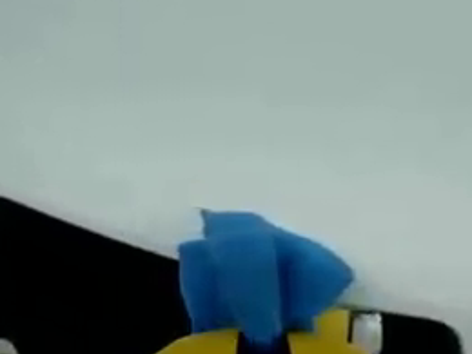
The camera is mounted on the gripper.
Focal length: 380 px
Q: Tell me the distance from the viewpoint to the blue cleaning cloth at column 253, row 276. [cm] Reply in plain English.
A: The estimated depth of the blue cleaning cloth at column 253, row 276 from the camera is 11.2 centimeters.
